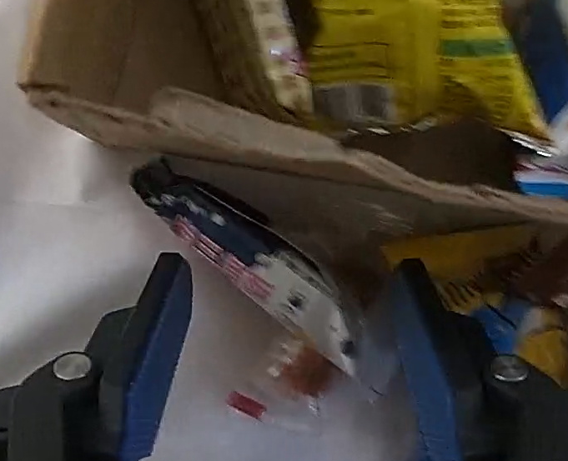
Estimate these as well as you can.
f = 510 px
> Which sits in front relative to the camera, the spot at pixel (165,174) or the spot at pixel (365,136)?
the spot at pixel (165,174)
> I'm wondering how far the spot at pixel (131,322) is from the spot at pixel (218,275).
5.6 centimeters
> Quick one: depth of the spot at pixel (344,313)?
12.7 centimeters
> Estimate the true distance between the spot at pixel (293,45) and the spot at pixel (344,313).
7.0 centimeters
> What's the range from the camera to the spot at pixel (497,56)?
12.0 centimeters
